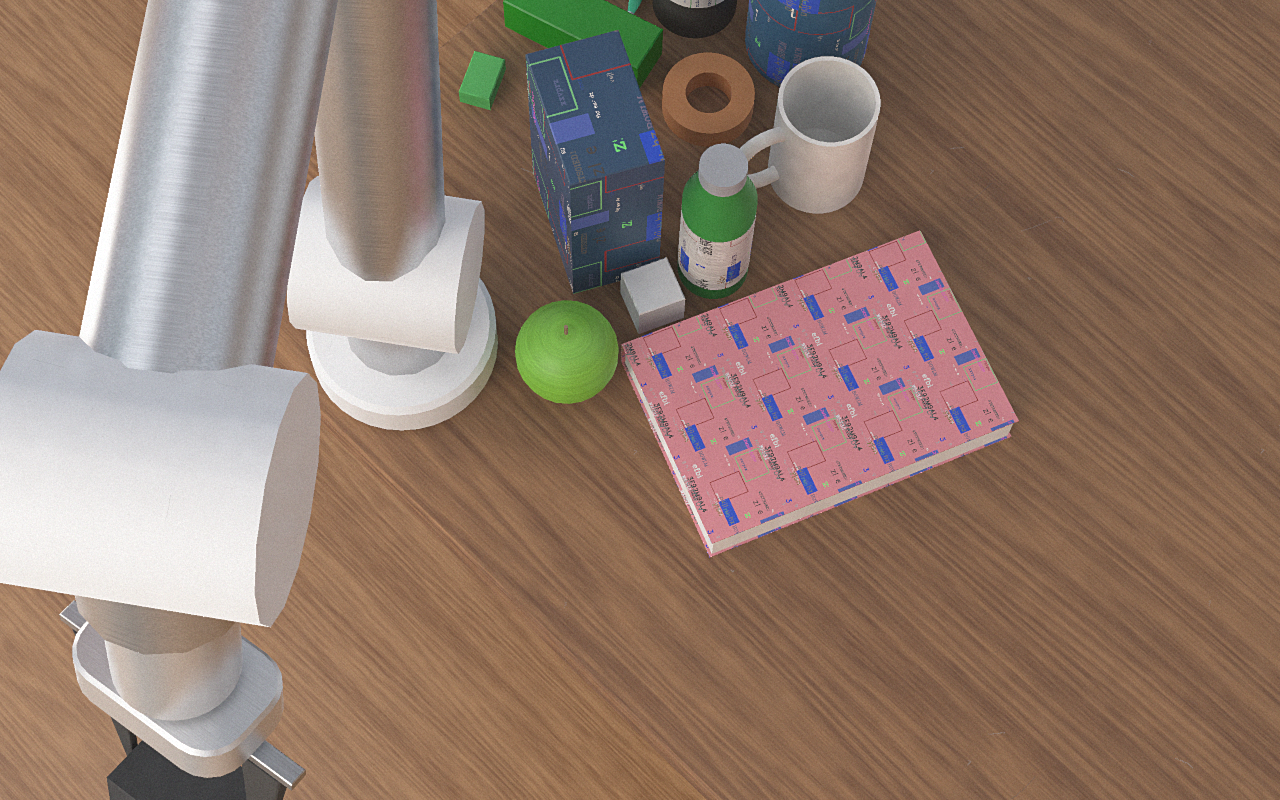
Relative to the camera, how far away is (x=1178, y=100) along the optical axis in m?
1.545

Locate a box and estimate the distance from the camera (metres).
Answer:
(595, 159), 1.342 metres

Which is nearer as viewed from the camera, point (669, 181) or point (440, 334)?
point (440, 334)

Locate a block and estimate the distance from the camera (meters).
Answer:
[482, 80], 1.525 meters

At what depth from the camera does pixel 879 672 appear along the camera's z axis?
139.1 centimetres

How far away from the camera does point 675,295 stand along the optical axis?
144.9cm

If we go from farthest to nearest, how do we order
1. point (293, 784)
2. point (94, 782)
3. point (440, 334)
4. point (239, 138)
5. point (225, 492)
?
point (94, 782), point (440, 334), point (293, 784), point (239, 138), point (225, 492)

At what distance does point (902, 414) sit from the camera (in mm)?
1424

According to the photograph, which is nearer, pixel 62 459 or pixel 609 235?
pixel 62 459

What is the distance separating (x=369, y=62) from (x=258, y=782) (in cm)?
39.0

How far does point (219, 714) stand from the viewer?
3.019 feet

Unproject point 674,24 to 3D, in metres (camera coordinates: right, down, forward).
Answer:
(0.024, -0.262, 1.548)

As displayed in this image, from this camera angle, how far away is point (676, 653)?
139.3 centimetres

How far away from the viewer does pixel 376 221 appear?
1.258 meters

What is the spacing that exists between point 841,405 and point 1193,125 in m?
0.340

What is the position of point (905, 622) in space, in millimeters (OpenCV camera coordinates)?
(168, 141, 1403)

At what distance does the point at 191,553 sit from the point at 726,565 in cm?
68.4

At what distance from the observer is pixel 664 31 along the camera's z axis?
5.116 feet

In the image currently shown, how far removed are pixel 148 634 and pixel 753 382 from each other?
65.8cm
